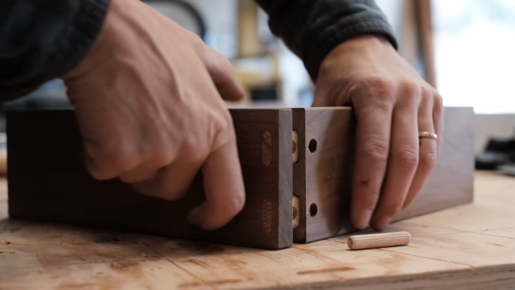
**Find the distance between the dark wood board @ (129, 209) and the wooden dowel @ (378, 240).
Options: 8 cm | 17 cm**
17 cm

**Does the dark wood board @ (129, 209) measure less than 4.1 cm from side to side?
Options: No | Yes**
No

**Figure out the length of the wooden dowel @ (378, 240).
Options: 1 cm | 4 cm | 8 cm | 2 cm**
4 cm

